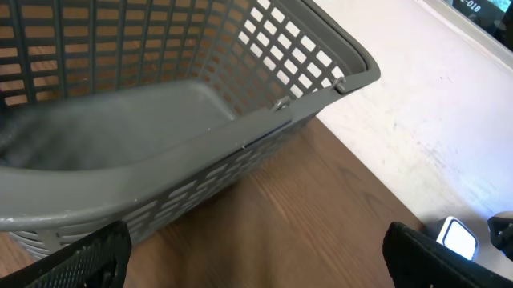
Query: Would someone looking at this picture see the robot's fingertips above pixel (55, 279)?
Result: Yes.
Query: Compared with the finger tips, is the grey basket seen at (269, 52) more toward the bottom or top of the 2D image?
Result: Top.
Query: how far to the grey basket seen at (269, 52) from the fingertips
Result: About 0.384 m.
